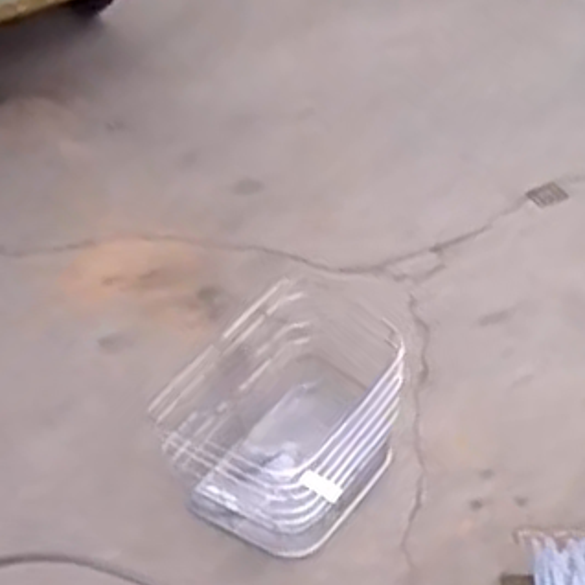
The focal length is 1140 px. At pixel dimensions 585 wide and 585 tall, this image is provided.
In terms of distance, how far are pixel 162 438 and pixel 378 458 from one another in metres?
0.342

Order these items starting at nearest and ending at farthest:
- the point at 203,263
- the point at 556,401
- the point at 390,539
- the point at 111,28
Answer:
the point at 390,539 → the point at 556,401 → the point at 203,263 → the point at 111,28

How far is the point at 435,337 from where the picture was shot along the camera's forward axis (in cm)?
206.6

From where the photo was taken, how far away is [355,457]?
5.867ft

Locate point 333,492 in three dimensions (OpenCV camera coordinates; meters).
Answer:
(0.065, 0.307, 1.768)

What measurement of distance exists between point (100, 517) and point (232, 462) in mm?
222

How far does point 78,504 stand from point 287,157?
84.4cm

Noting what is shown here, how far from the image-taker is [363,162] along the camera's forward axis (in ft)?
7.543

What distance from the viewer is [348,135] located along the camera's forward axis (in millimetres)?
2337

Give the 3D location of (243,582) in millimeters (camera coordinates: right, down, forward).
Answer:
(-70, 424, 1692)

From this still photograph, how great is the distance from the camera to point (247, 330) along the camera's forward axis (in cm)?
185.4

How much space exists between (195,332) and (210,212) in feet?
0.778

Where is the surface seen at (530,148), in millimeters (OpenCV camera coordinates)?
(509, -308, 2414)

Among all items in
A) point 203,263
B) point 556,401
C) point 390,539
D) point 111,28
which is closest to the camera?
point 390,539

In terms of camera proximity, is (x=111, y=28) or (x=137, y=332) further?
(x=111, y=28)

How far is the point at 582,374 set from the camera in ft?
6.411

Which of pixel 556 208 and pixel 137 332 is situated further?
pixel 556 208

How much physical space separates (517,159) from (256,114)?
55.8 cm

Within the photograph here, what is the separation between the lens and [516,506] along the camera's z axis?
176.9 centimetres

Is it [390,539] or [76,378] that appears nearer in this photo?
[390,539]

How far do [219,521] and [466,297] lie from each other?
2.165 feet

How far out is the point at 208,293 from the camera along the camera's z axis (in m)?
2.153

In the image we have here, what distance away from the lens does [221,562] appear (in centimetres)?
186.2
